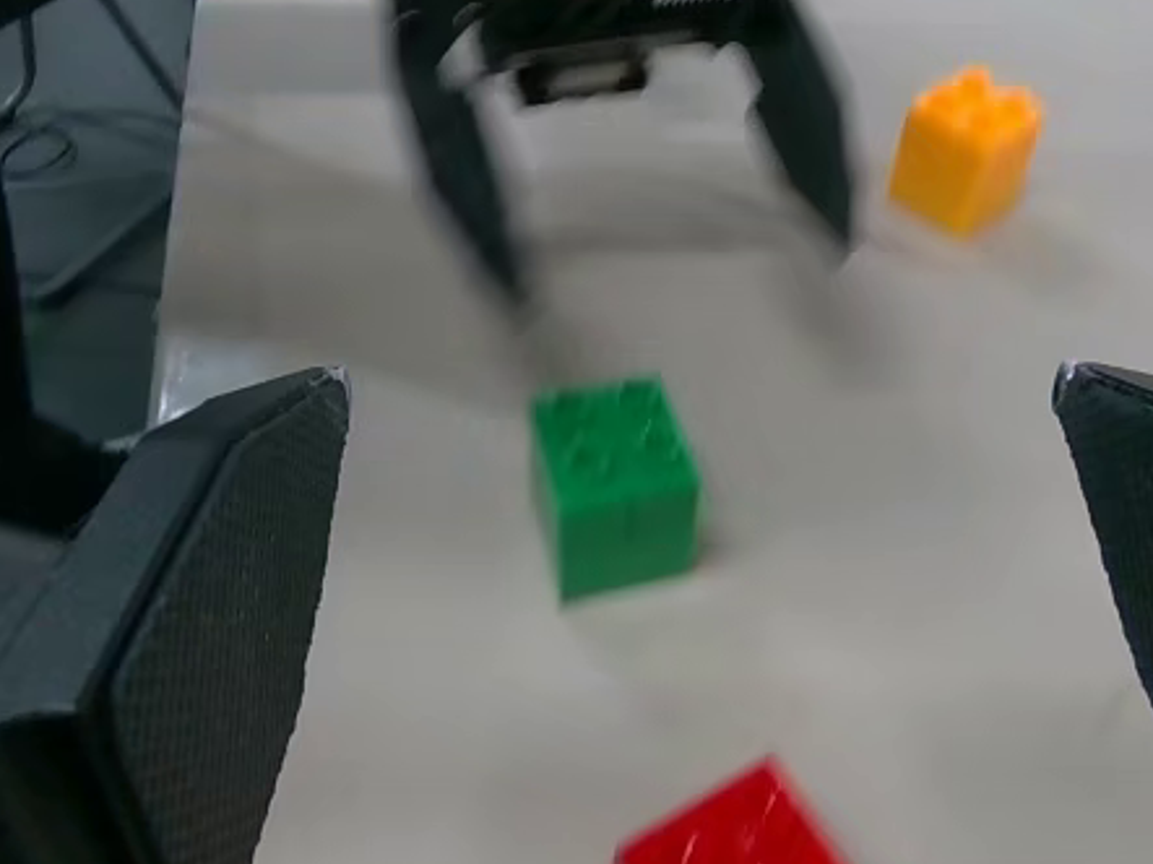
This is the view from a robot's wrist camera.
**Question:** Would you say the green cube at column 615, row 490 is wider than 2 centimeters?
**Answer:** Yes.

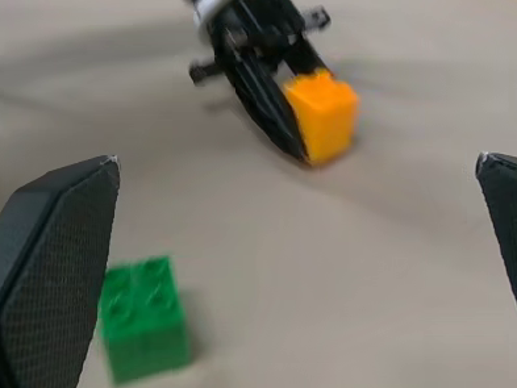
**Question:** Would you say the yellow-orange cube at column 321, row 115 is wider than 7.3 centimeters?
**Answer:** No.

